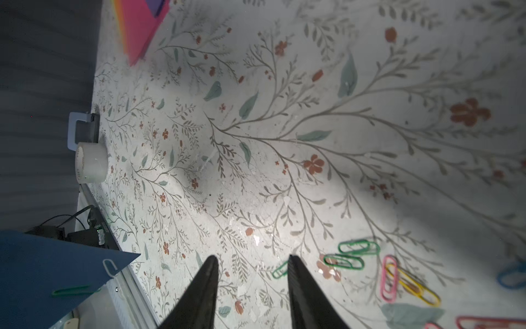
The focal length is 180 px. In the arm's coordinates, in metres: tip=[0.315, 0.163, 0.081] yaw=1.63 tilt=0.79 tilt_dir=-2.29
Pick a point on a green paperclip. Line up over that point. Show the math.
Green paperclip: pixel (340, 261)
Spot straight below the gripper: (307, 231)
Offset right in the picture ≈ 0.026 m
Offset up in the picture ≈ -0.017 m
Picture right, in the arm's axes = (cos(yaw), sin(yaw)) = (cos(1.63), sin(1.63)) = (-0.059, 0.998)
Picture up, in the arm's axes = (-sin(yaw), cos(yaw)) = (-0.998, -0.059)
Move = offset right · picture right + offset up · picture up = 0.026 · (-0.059, 0.998) + (-0.017) · (-0.998, -0.059) = (0.015, 0.027) m
Goal = tip + move = (0.315, 0.163) + (0.015, 0.027) = (0.330, 0.190) m
Length of the move = √(0.015² + 0.027²) = 0.031 m
Lined up already (within 0.02 m)? 0.031 ≥ 0.02, so no
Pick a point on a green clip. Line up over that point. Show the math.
Green clip: pixel (366, 250)
Spot straight below the gripper: (307, 231)
Offset right in the picture ≈ 0.043 m
Offset up in the picture ≈ -0.006 m
Picture right, in the arm's axes = (cos(yaw), sin(yaw)) = (cos(1.63), sin(1.63)) = (-0.059, 0.998)
Picture up, in the arm's axes = (-sin(yaw), cos(yaw)) = (-0.998, -0.059)
Move = offset right · picture right + offset up · picture up = 0.043 · (-0.059, 0.998) + (-0.006) · (-0.998, -0.059) = (0.003, 0.043) m
Goal = tip + move = (0.315, 0.163) + (0.003, 0.043) = (0.318, 0.206) m
Length of the move = √(0.003² + 0.043²) = 0.043 m
Lined up already (within 0.02 m)? 0.043 ≥ 0.02, so no
